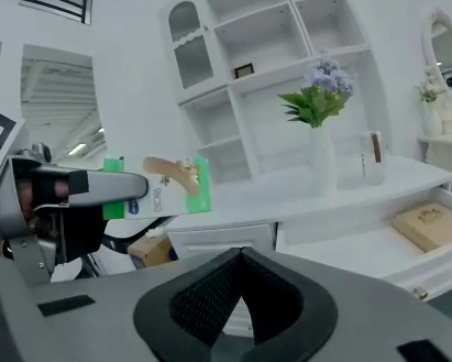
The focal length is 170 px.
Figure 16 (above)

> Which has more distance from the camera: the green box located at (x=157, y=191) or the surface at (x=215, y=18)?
surface at (x=215, y=18)
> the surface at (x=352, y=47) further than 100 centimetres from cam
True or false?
false
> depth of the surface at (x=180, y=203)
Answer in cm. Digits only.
19.2
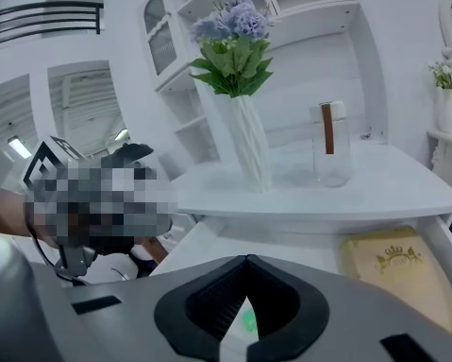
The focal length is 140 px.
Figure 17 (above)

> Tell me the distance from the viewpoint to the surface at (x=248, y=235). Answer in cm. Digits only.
38.6
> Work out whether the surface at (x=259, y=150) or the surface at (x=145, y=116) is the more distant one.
surface at (x=145, y=116)
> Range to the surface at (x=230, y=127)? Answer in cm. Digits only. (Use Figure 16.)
101.8
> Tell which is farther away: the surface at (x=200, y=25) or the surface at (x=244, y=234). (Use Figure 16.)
surface at (x=200, y=25)
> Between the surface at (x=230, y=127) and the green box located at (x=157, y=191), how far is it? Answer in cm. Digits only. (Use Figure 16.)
91.3
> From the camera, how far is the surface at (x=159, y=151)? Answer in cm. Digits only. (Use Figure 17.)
131.6
